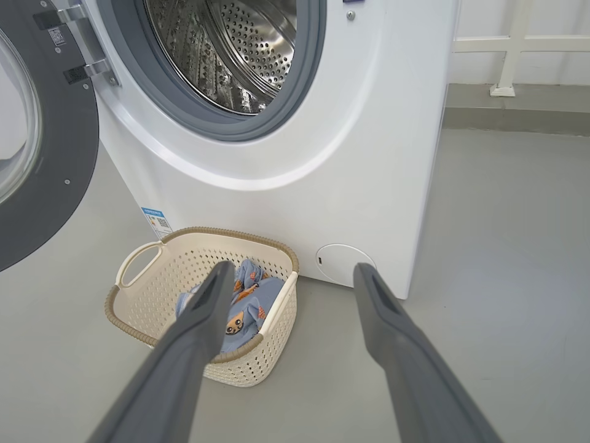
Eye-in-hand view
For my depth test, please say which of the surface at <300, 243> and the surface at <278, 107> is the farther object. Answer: surface at <300, 243>
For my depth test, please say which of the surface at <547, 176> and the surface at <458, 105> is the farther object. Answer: surface at <458, 105>
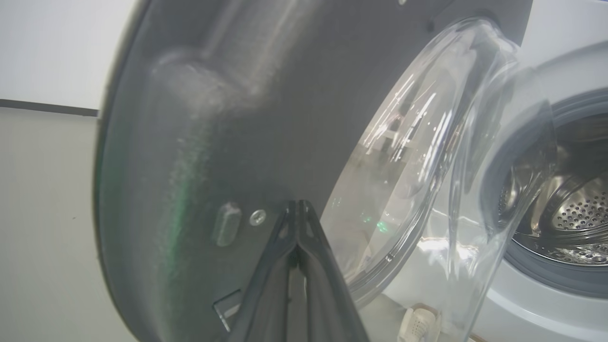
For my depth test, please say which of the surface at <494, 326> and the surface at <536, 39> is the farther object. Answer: surface at <494, 326>
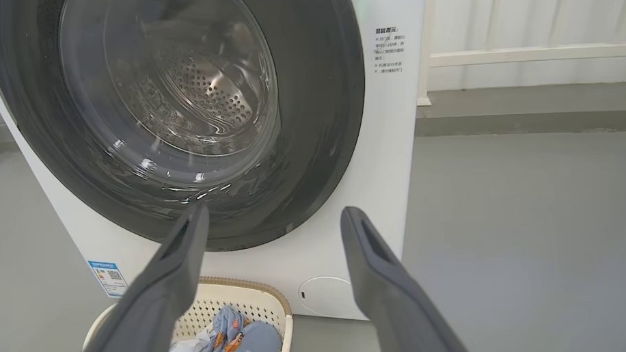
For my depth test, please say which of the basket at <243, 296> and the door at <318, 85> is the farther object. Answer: basket
